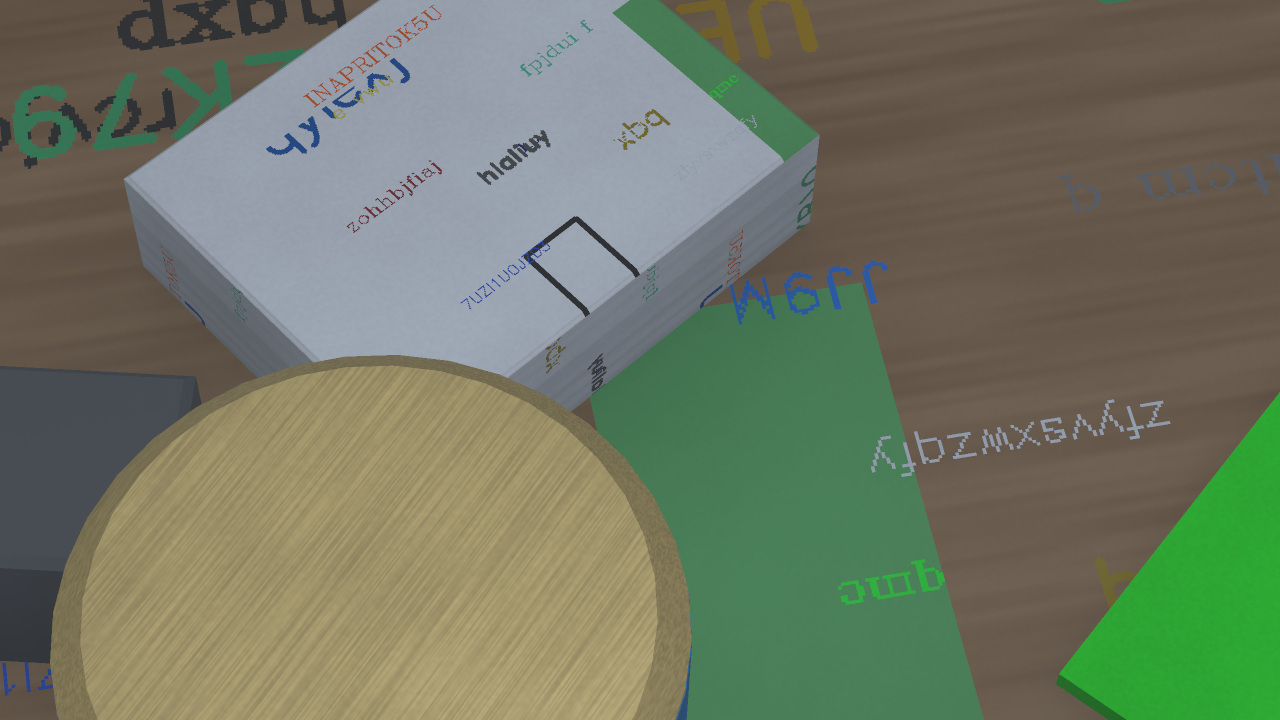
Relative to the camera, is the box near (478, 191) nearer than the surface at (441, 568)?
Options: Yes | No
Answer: No
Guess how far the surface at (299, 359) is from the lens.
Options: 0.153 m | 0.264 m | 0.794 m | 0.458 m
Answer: 0.458 m
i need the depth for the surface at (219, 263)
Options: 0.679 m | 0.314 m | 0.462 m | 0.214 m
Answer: 0.462 m
